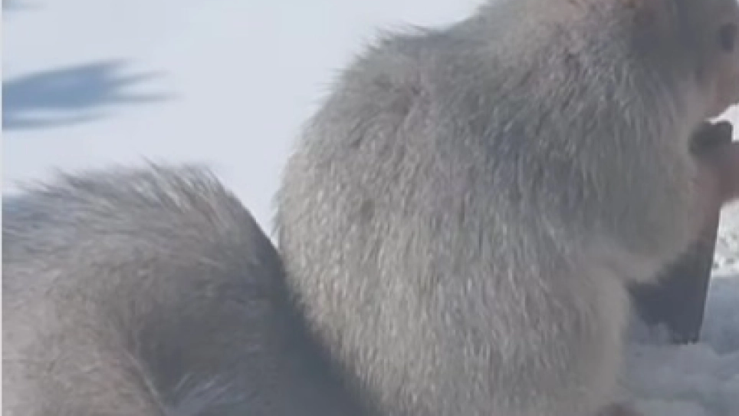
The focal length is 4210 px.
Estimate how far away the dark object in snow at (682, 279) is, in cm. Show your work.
Edge pixels: (715, 213), (693, 342)
Actual span ≈ 4.2 cm
Span in pixels = √((715 - 693)² + (342 - 213)²) = 131 px
Depth = focal length × actual span / span in pixels = 4210 × 4.2 / 131 = 135.0 cm
